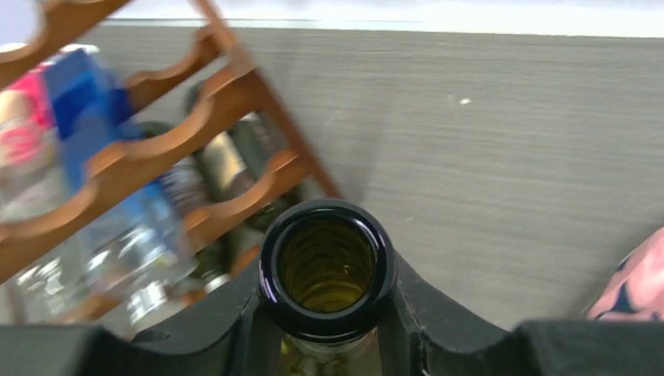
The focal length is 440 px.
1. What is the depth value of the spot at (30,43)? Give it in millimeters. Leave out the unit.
414
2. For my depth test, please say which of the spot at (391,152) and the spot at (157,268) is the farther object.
spot at (391,152)
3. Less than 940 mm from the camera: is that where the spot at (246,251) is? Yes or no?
Yes.
